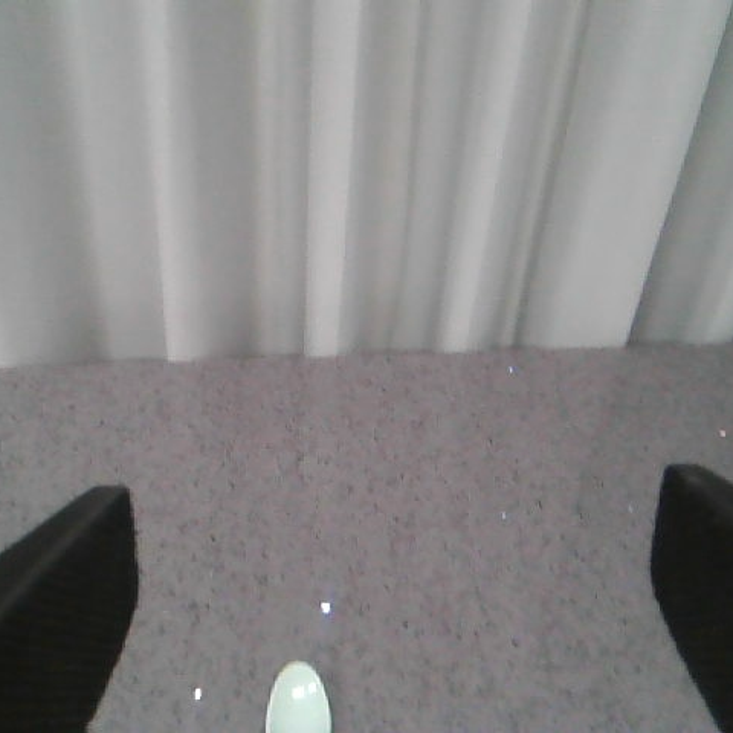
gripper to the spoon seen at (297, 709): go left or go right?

Relative to the gripper, the spoon seen at (297, 709) is on the left.

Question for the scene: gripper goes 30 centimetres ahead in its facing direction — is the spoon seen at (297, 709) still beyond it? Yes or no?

No.

